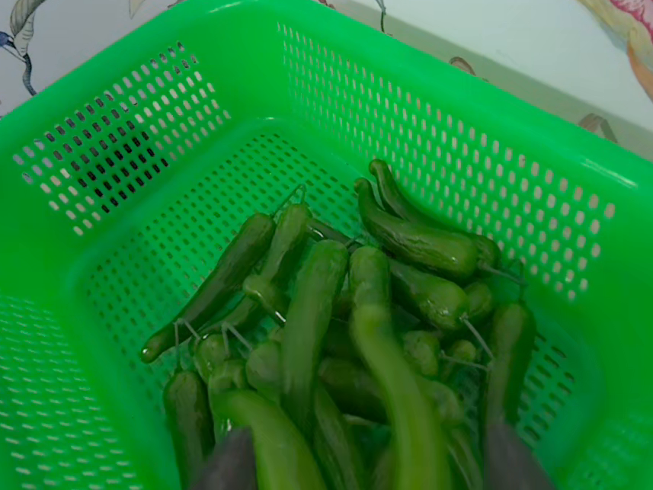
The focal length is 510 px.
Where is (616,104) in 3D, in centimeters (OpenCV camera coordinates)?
(16.6, -7.5, 27.1)

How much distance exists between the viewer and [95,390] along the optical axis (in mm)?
306

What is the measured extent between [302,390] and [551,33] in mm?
224

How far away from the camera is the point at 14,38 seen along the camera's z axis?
419 mm

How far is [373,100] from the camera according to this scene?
300mm

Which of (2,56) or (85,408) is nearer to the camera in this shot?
(85,408)

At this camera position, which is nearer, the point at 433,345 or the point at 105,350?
the point at 433,345

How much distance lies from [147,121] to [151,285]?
0.11 m

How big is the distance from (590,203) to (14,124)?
0.33 meters

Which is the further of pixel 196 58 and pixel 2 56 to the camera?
pixel 2 56

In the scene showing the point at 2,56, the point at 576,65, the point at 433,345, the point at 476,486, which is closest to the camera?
the point at 476,486

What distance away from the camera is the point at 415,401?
0.602 ft

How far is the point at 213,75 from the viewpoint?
0.37 meters

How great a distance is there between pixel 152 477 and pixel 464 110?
0.23 metres

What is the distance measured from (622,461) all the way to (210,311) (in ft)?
0.70

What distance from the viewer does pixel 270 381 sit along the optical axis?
0.22 meters

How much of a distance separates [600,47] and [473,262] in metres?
0.13

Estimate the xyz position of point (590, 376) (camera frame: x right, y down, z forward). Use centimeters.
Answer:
(12.9, 5.8, 24.8)

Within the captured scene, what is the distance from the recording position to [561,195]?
0.22 meters

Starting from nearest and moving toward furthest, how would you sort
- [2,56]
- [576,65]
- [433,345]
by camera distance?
[433,345] < [576,65] < [2,56]

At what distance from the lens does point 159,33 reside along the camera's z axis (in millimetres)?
344

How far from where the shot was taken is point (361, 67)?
11.46 inches

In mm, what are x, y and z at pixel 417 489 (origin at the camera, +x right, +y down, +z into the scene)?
(28, 67, 161)
